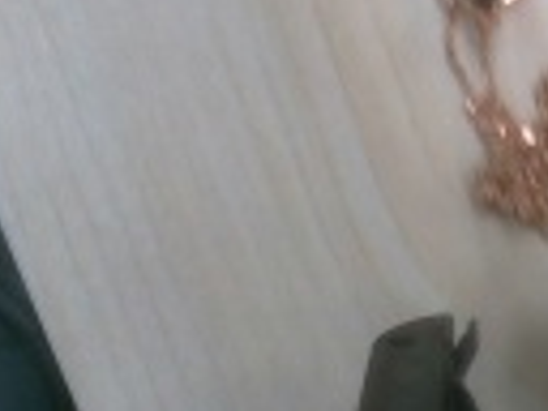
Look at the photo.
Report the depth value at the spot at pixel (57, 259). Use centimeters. 12.5 centimeters
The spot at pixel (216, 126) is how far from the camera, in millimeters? 121 millimeters
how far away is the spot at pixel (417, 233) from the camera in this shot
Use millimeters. 116 millimeters
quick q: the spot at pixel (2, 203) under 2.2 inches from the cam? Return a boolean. false
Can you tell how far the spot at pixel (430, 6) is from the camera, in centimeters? 11.5 centimeters
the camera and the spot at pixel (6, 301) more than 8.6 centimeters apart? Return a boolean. true
